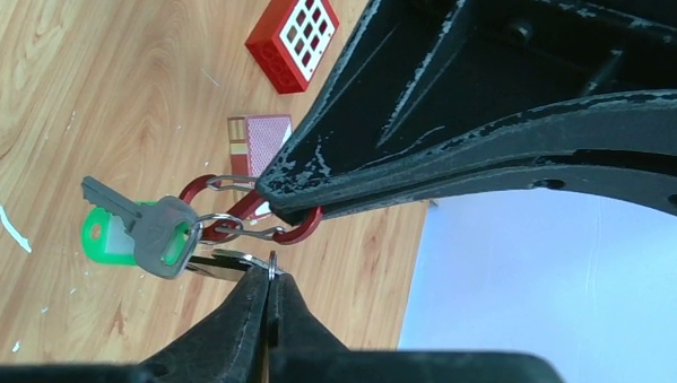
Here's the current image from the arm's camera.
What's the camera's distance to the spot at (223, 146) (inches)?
16.3 inches
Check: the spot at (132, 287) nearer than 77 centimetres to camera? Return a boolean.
True
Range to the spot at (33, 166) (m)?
0.278 metres
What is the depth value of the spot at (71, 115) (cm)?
29.8 centimetres
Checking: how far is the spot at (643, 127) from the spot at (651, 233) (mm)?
656 millimetres
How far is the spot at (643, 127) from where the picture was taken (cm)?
11.4 centimetres
